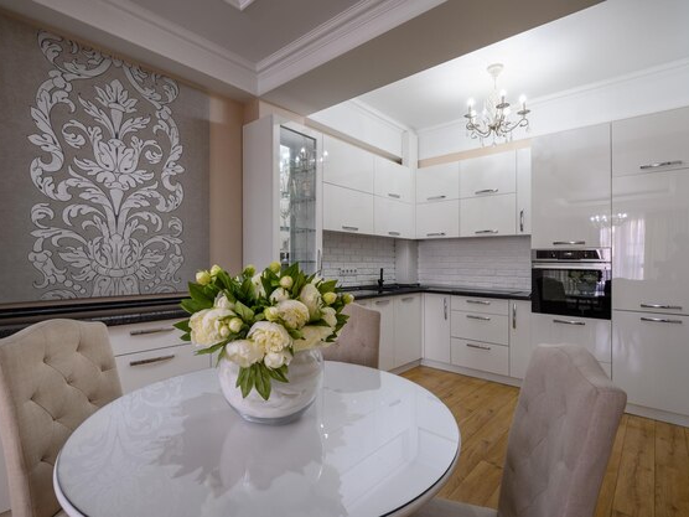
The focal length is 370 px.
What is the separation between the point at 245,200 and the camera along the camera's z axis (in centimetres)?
304

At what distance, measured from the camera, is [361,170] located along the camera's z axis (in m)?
3.75

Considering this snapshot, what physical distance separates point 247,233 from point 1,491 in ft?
6.56

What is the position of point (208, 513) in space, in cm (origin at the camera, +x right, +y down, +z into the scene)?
(-24, 45, 65)

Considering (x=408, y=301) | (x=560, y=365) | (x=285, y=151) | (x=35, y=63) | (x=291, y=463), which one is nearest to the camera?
(x=291, y=463)

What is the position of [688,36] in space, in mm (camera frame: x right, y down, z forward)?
(2555, -1649, 2784)

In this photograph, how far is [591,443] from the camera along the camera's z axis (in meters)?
0.72

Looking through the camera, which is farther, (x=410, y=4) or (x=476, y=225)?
(x=476, y=225)

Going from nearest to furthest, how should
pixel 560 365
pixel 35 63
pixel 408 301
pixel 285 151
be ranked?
pixel 560 365 → pixel 35 63 → pixel 285 151 → pixel 408 301

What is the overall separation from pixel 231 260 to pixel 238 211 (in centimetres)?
42

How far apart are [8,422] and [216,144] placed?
2.35m

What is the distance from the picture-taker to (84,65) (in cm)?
220

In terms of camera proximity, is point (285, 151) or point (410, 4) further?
point (285, 151)

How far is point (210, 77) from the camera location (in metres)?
2.67

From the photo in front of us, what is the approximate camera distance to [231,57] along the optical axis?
2.73 metres

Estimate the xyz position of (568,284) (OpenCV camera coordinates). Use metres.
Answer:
(1.95, 0.23, 3.26)

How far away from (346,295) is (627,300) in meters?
2.94

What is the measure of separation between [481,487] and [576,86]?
11.8ft

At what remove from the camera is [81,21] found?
6.66 feet

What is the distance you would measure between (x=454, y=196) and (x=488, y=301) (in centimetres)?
125

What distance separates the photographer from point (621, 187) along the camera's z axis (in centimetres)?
301

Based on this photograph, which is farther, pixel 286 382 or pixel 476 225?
pixel 476 225

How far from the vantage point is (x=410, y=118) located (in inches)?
171
